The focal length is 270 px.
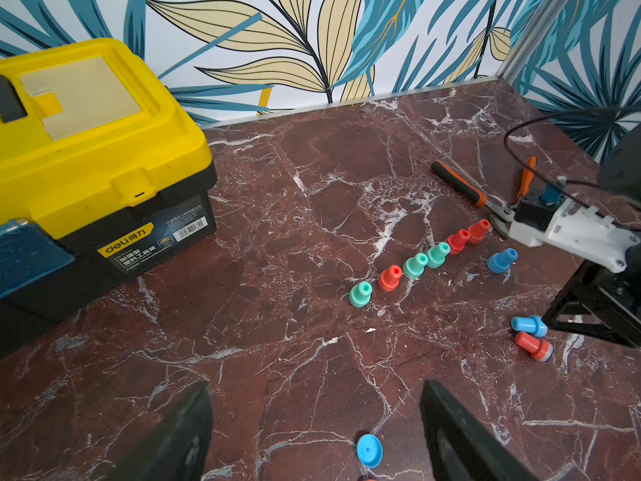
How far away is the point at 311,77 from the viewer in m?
0.54

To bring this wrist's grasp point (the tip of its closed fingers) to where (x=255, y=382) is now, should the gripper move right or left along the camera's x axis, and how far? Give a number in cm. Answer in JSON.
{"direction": "left", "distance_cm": 7.2}

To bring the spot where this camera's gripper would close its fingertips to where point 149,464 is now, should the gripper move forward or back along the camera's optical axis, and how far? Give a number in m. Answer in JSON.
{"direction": "back", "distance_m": 0.035}

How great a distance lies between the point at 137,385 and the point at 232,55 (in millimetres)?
463

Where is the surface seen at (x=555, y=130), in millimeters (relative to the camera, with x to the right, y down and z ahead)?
(549, -241, 634)

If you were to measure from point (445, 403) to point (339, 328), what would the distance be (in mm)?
271

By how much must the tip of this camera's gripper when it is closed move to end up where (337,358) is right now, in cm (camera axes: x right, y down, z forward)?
(2.1, 8.4, 23.1)

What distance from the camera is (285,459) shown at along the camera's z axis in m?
0.27

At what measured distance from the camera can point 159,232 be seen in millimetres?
305

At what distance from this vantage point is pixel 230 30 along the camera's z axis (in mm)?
419

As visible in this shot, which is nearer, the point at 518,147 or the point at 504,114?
the point at 518,147

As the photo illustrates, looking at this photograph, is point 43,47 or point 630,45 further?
point 630,45

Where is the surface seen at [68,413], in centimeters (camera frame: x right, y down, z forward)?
(-25.2, 16.2, 26.6)

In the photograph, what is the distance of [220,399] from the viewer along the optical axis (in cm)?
29.0

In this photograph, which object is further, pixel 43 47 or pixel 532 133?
pixel 532 133

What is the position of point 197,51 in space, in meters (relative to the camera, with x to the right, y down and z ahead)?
(-0.194, -0.278, 0.420)

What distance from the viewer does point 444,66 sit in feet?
2.17

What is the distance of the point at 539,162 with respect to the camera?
568 mm

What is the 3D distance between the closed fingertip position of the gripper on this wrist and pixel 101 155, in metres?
0.24

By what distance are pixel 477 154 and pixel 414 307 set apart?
362 mm

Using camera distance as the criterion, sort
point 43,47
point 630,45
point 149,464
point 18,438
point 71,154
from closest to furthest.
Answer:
point 149,464, point 71,154, point 18,438, point 43,47, point 630,45

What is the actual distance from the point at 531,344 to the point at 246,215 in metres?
0.42

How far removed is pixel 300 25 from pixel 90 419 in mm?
577

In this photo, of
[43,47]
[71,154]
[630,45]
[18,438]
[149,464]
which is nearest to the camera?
[149,464]

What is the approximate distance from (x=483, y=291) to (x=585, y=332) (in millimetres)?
127

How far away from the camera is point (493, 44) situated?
671 millimetres

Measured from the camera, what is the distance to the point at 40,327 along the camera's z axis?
0.28 meters
